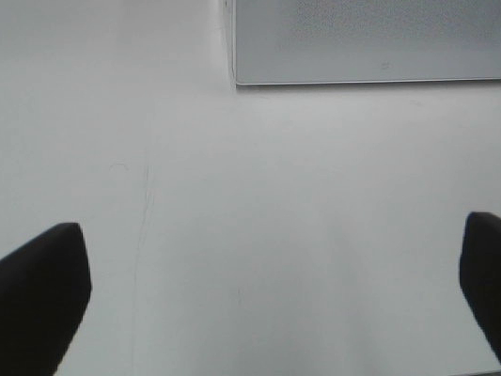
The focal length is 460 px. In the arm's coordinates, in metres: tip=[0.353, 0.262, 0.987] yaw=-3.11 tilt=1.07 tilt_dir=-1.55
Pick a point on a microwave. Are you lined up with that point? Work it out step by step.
Microwave: at (395, 7)
Spot straight below the gripper: below the image
Gap right in the image ≈ 0.128 m
Gap up in the image ≈ 0.361 m
Image right, in the arm's axes = (cos(yaw), sin(yaw)) = (cos(-3.11), sin(-3.11)) = (-1.000, -0.032)
Image up, in the arm's axes = (-sin(yaw), cos(yaw)) = (0.032, -1.000)
Move = gap right · image right + gap up · image up = 0.128 · (-1.000, -0.032) + 0.361 · (0.032, -1.000) = (-0.116, -0.365) m
Goal = tip + move = (0.353, 0.262) + (-0.116, -0.365) = (0.237, -0.103) m
Distance to move = √((-0.116)² + (-0.365)²) = 0.383 m
Lined up (within 0.02 m)? 0.383 ≥ 0.02, so no
